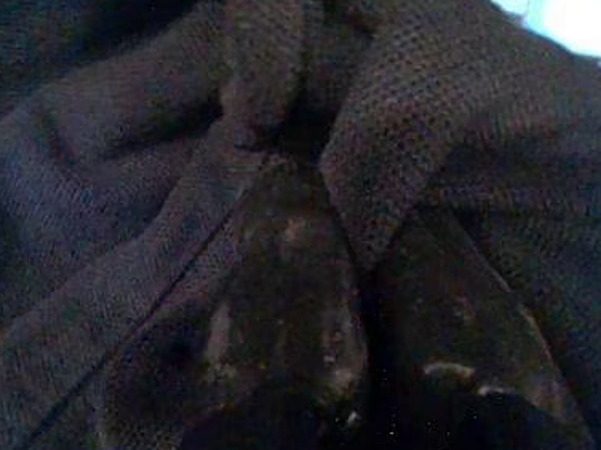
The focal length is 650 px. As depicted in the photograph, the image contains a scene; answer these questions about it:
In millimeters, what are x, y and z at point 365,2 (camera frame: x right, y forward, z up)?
(7, 74, 26)

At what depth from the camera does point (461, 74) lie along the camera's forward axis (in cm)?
7.1

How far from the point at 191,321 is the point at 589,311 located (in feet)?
0.165

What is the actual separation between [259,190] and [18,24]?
0.189 ft

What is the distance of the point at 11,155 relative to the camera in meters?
0.096

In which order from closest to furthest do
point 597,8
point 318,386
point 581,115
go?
point 318,386 < point 581,115 < point 597,8

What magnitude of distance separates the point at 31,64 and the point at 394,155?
6.9 centimetres

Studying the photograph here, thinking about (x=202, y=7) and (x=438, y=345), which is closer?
(x=438, y=345)

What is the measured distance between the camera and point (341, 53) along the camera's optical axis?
78 mm

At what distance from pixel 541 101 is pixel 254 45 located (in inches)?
1.33

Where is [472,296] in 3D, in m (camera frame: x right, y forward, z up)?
(0.017, 0.068, -0.007)

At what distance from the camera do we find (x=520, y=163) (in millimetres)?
81

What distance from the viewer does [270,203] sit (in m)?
0.072

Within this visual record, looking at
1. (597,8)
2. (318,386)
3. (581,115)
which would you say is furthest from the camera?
(597,8)

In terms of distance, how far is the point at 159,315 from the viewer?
0.084m

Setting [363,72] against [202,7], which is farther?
[202,7]

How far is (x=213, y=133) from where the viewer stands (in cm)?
9.2

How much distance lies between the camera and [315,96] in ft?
0.268

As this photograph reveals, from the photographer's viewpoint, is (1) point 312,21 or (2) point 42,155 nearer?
(1) point 312,21

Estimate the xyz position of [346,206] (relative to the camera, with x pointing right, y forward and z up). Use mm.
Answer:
(5, 74, 2)

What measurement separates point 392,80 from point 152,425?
0.048 meters

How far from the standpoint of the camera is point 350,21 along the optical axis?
0.077 m
